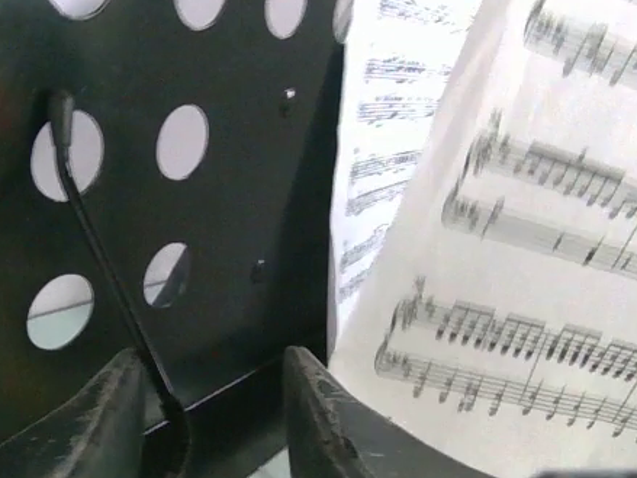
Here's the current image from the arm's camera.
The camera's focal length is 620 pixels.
Operator: The surface at (599, 404) is how far from the camera (meters)? Answer in a sentence.
Robot: It's 0.226 metres away.
Operator: Of the two, the surface at (238, 368) and the surface at (469, 13), which one is farther back? Answer in a sentence.
Robot: The surface at (469, 13) is further.
Operator: How much is the distance from the surface at (511, 98) to the surface at (225, 408) (meters)? Answer in a sentence.
Robot: My estimate is 0.141 metres.
Operator: what's the real distance the surface at (124, 254) to the surface at (469, 13)
Use meters. Answer in a sentence.
Robot: My estimate is 0.229 metres.
Operator: For the surface at (124, 254) and the surface at (225, 408), whose distance to the camera is larger? Answer in a sentence.
Robot: The surface at (225, 408) sits farther back.
Operator: how far away is the surface at (511, 98) from the camera in this shot
Use meters. Tell me briefly.
Robot: About 0.190 metres from the camera.
Operator: Checking: how far is the surface at (137, 285) from my camera right now (meters)? Tell me briefly.
Robot: 0.180 metres.
Operator: Taking depth into account, what's the distance between the surface at (599, 404) and the surface at (137, 285) (meters)? Tell me briefly.
Robot: approx 0.163 metres
